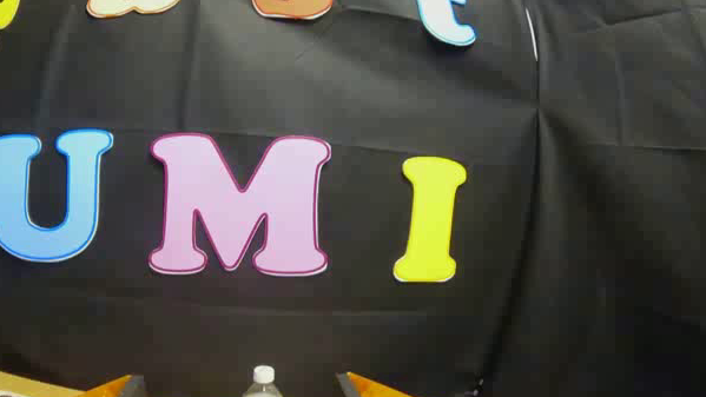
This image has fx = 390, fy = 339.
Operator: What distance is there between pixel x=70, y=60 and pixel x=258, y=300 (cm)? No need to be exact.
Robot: Somewhere around 76 centimeters.
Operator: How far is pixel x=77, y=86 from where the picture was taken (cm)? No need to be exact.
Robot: About 65 centimeters from the camera.
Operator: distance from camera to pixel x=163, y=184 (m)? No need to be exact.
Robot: That's 0.70 meters.
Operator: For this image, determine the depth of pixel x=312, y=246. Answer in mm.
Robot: About 768 millimeters from the camera.
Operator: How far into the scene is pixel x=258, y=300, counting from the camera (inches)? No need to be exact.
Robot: That's 29 inches.
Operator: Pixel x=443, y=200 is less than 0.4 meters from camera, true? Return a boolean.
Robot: False
